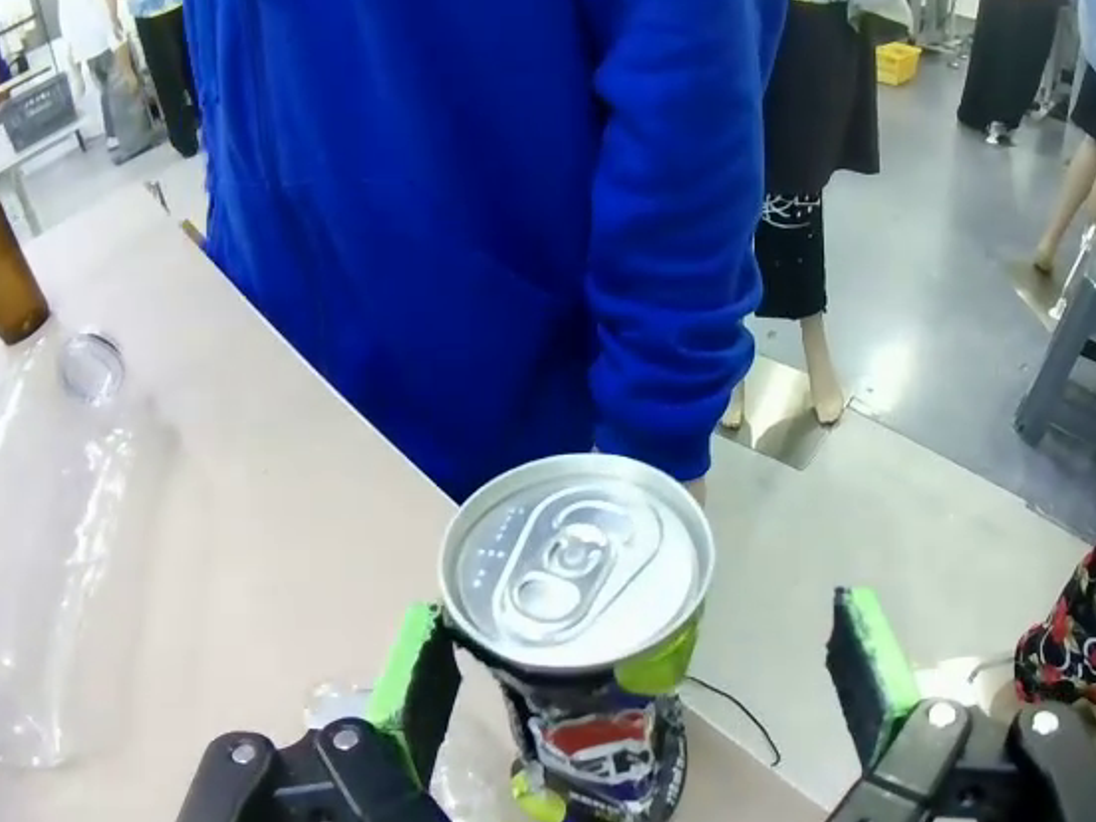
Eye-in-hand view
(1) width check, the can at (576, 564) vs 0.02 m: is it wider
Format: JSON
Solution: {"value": true}
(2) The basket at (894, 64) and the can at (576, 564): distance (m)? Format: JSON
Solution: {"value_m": 4.03}
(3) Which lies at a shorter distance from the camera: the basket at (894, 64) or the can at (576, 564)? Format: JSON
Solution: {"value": "can"}
